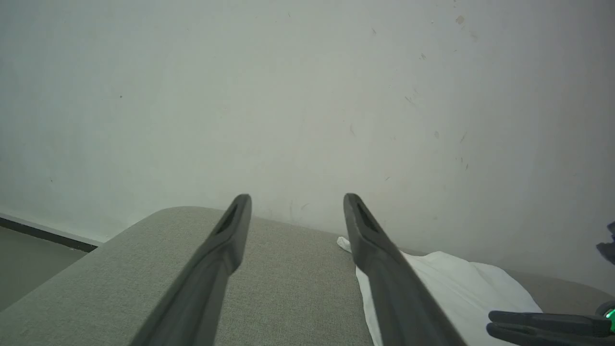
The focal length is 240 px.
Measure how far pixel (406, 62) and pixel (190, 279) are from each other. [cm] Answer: About 57.4 cm, straight-line.
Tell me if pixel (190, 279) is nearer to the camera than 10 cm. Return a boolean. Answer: true
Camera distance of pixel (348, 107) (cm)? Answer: Its depth is about 55.2 cm.
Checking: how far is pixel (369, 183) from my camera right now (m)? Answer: Looks like 0.601 m.
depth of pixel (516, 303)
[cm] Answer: It's 35.7 cm away.
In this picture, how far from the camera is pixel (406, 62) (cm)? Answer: That's 51.1 cm.
